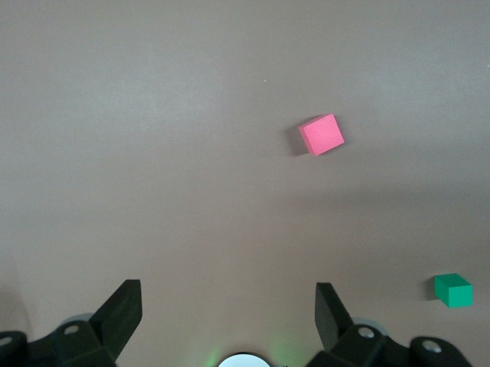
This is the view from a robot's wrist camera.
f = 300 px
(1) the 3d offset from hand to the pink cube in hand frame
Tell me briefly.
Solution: Roughly 14.4 centimetres right, 12.7 centimetres up and 39.6 centimetres forward.
